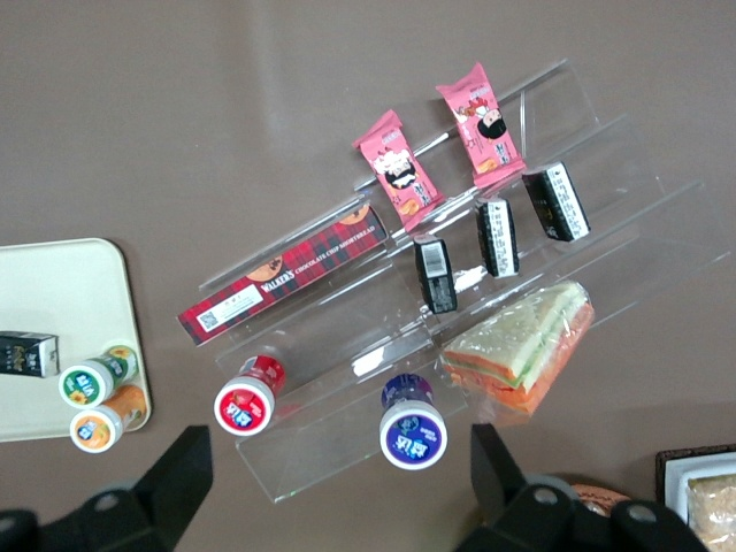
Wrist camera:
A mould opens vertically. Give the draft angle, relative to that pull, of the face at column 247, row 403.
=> roughly 88°
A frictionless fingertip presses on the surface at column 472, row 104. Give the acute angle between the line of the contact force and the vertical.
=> roughly 2°
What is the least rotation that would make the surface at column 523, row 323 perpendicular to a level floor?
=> roughly 7°
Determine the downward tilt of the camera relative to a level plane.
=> roughly 80°
